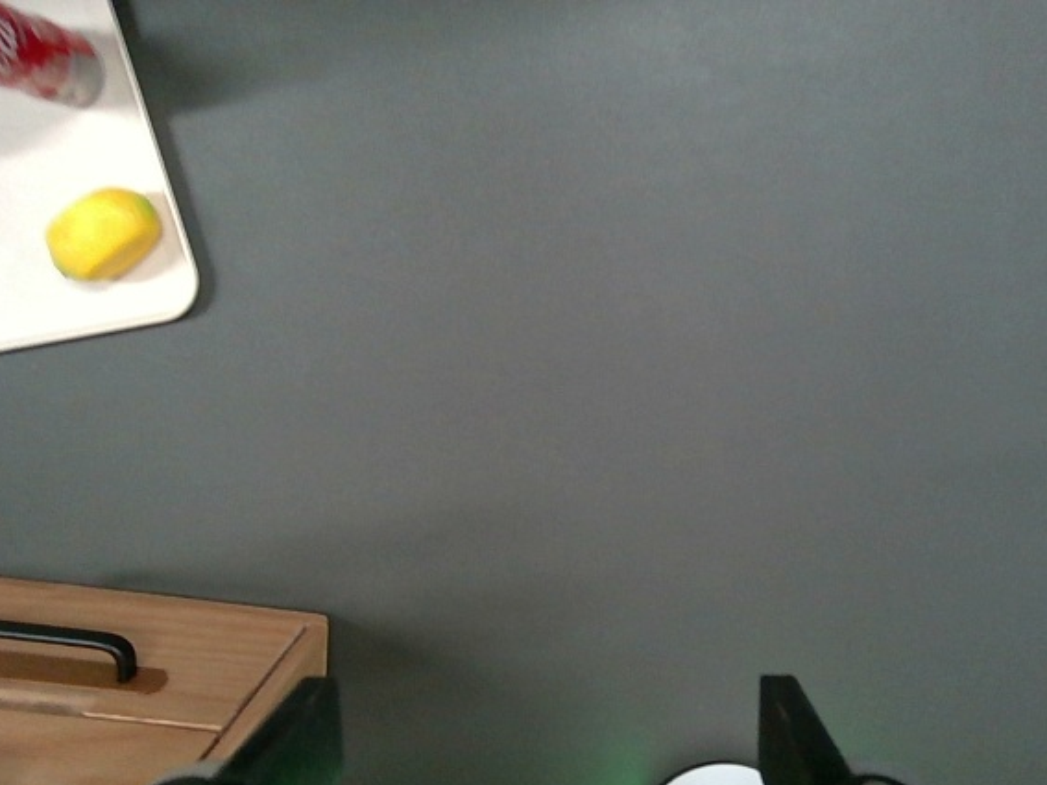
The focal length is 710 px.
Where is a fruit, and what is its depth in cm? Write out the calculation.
Location: (102, 233)
Edge pixels: (56, 267), (150, 204)
Apparent span = sqrt((150 - 56)**2 + (267 - 204)**2) = 113 px
Actual span ~ 7.8 cm
Depth = focal length * actual span / apparent span = 710 * 7.8 / 113 = 49.0 cm
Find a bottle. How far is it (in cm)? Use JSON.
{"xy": [37, 54], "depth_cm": 43.9}
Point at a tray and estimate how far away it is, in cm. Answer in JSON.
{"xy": [41, 305], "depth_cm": 53.9}
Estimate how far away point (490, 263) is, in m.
0.547
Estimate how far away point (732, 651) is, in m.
0.645
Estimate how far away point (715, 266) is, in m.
0.554
